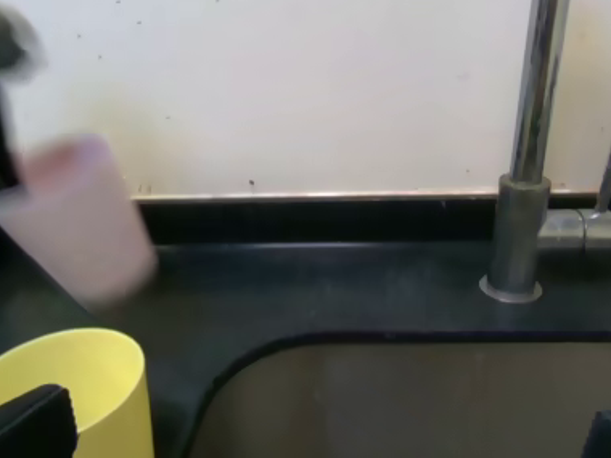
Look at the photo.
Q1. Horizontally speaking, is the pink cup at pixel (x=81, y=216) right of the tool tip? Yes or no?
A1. No

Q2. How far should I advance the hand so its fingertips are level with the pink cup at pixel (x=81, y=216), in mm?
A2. 191 mm

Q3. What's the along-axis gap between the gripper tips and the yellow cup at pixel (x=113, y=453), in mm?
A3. 81 mm

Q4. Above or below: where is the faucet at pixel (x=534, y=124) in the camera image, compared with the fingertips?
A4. Above

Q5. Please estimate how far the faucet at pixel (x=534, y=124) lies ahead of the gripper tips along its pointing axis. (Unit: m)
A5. 0.303 m

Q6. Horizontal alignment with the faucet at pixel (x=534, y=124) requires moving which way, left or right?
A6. Right

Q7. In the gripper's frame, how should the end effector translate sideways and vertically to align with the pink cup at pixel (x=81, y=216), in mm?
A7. Left: 141 mm, then down: 49 mm

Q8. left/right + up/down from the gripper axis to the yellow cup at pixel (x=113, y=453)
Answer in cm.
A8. Left: 9.3 cm, then down: 10.8 cm

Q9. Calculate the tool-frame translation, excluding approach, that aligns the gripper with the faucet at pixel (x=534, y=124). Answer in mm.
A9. Right: 141 mm, then down: 28 mm

